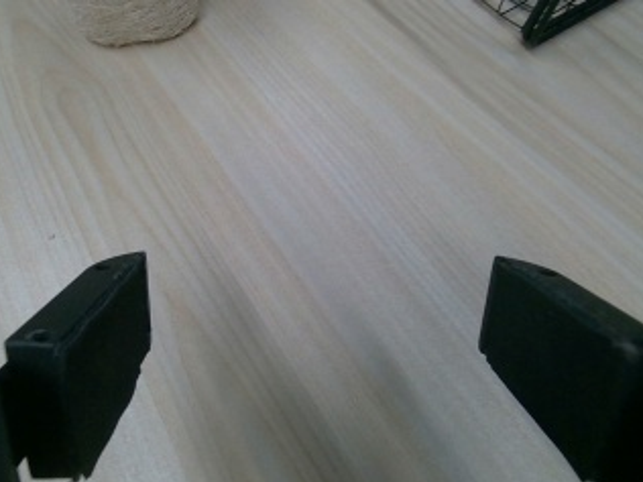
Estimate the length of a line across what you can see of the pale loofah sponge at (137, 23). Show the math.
Physical span ≈ 5.2 cm
Edges: (78, 23), (192, 23)
Apparent span = 192 − 78 = 114 px
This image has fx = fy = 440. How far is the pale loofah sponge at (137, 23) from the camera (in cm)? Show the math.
Distance = focal length × physical span / apparent span = 440 × 5.2 / 114 = 20.1 cm
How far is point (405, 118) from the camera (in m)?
0.170
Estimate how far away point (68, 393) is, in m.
0.063
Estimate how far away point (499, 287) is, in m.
0.090
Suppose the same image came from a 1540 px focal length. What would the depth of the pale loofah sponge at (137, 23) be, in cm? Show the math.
Distance = focal length × physical span / apparent span = 1540 × 5.2 / 114 = 70.2 cm
